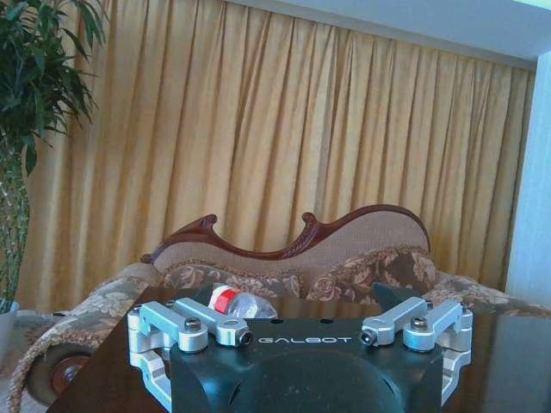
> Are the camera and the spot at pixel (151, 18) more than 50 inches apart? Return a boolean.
True
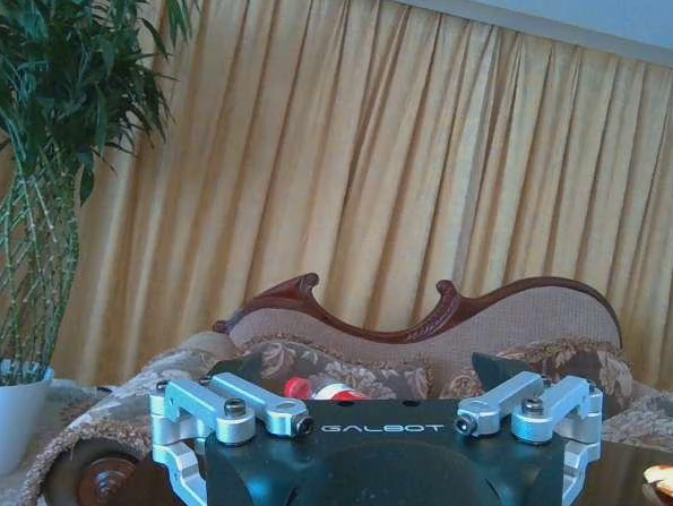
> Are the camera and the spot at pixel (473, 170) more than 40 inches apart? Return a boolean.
True
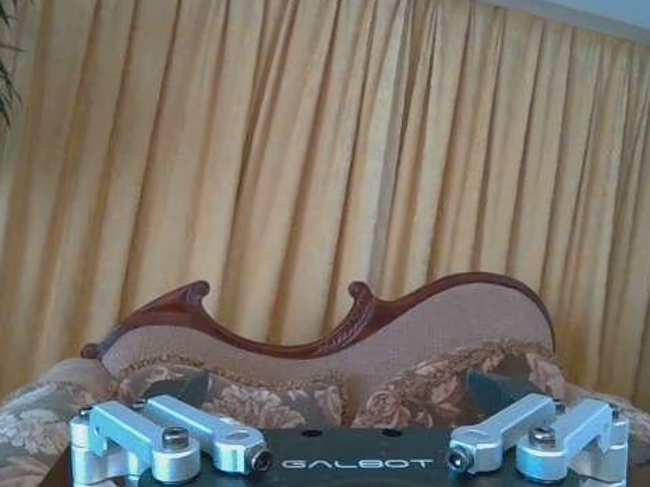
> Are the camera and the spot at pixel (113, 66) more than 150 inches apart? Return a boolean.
False
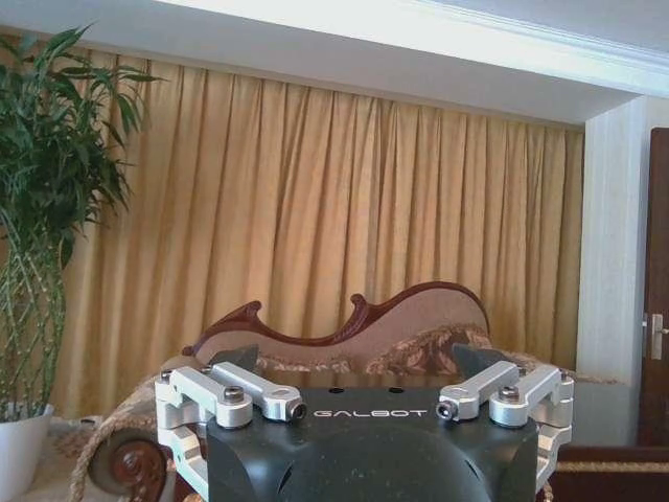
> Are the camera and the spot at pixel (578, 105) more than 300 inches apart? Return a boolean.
False
